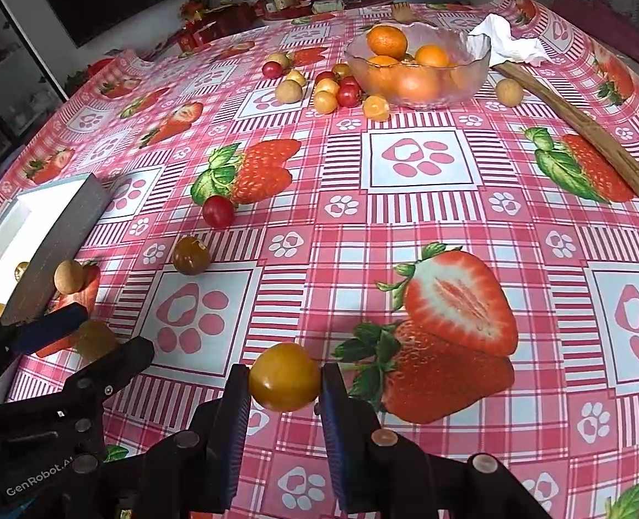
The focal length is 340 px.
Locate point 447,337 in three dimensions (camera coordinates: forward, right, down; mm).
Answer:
(139, 57, 33)

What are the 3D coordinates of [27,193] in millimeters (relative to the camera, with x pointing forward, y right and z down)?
(302, -359, -95)

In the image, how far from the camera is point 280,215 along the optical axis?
0.207m

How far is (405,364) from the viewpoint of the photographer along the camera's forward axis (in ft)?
0.447

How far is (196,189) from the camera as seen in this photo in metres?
0.248

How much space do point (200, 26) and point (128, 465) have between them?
3568 millimetres

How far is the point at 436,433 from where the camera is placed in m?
0.116

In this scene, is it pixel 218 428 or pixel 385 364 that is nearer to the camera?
pixel 218 428

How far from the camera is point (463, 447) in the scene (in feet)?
0.359

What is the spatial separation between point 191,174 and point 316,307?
0.174m

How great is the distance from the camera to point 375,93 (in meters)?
0.246

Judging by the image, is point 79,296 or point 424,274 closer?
point 424,274

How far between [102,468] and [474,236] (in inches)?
7.24

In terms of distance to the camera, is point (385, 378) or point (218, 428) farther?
point (385, 378)

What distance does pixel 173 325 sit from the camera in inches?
6.85

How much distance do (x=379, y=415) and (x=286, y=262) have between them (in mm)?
94

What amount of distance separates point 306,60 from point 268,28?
27.0cm

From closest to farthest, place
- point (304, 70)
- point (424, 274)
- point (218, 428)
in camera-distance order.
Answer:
point (218, 428)
point (424, 274)
point (304, 70)

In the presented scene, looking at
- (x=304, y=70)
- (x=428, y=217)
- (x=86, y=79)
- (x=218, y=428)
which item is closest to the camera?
(x=218, y=428)

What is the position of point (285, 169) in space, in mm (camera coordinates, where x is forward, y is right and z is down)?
(235, -23, -64)

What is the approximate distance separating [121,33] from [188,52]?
2.416 metres

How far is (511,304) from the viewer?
140mm

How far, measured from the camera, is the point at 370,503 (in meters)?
0.060
